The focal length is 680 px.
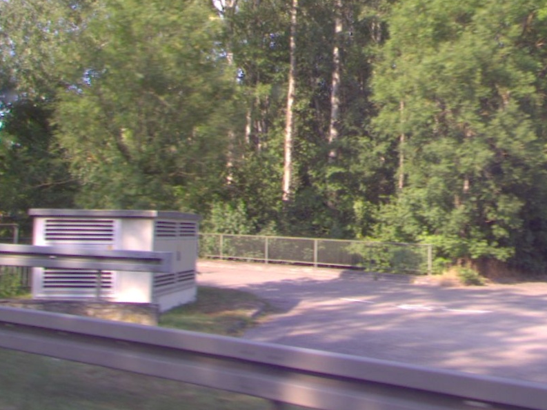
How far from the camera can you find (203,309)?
45.1 ft

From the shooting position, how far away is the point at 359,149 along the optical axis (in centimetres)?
3158

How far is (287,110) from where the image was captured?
1508 inches

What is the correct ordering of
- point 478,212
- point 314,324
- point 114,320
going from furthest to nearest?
point 478,212, point 314,324, point 114,320

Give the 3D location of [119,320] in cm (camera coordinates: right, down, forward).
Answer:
(-221, 166, 1096)

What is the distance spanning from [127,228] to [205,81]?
5.29m

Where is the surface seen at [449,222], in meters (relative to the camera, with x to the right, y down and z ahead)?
(6.29, 0.60, 23.77)

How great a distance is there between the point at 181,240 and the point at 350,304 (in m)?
4.38

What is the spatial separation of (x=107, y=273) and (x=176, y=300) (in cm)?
167

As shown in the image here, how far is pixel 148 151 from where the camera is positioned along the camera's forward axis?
15.8 m

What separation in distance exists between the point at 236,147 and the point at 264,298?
11.0ft

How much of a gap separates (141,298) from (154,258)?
171cm

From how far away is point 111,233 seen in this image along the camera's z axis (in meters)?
12.8

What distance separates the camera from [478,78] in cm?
2097

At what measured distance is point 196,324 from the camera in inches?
449

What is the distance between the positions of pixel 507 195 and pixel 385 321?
9.99 m

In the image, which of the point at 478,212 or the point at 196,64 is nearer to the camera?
the point at 196,64

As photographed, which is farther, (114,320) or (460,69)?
(460,69)

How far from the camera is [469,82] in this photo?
66.5 ft

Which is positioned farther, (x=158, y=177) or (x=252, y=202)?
(x=252, y=202)

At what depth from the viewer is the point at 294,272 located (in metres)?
24.7

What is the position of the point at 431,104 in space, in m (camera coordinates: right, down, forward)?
(4.70, -2.92, 19.86)

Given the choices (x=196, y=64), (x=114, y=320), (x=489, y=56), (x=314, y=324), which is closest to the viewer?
(x=114, y=320)
